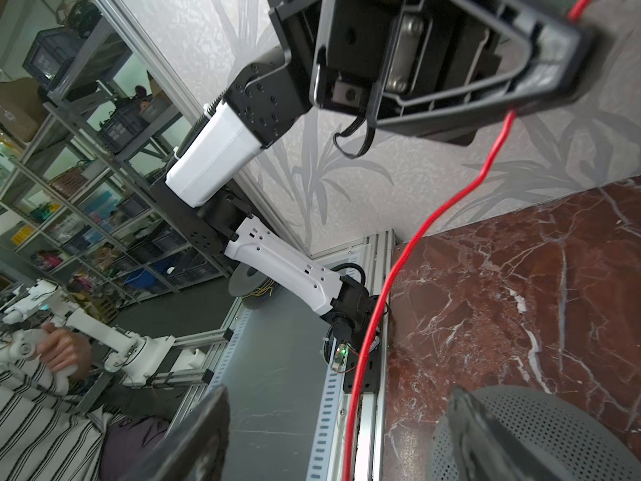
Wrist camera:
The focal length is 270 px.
Q1. Between pixel (534, 145) and pixel (343, 54), what's the distance, in centimeters? Return JSON.
A1. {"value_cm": 60.9}

Q2. how far away is pixel (162, 194) from the camera in this shot
[centimeters] Return JSON.
A2. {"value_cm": 35.0}

Q3. Distance of pixel (534, 145) from camera < 33 centimetres? Return JSON.
A3. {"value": false}

Q4. Please estimate how far pixel (406, 393) lies from pixel (131, 129). [centimeters] Return JSON.
A4. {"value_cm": 261.2}

Q5. What's nearer the camera in this picture, pixel (589, 399) or pixel (406, 393)? Return JSON.
A5. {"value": "pixel (589, 399)"}

Q6. Compare the depth of pixel (131, 129) and pixel (420, 79). Which is farther? Return JSON.
A6. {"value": "pixel (131, 129)"}

